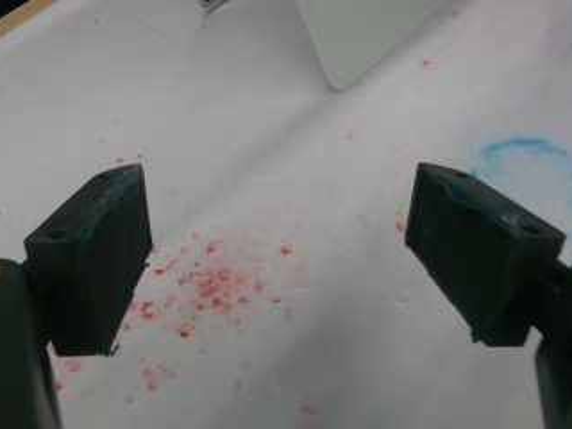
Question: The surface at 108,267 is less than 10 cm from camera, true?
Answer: Yep

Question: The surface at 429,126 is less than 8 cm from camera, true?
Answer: Nope

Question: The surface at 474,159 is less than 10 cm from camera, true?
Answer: Nope

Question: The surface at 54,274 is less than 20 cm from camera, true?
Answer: Yep

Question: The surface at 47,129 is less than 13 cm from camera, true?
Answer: Nope

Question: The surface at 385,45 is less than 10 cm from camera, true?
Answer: Nope

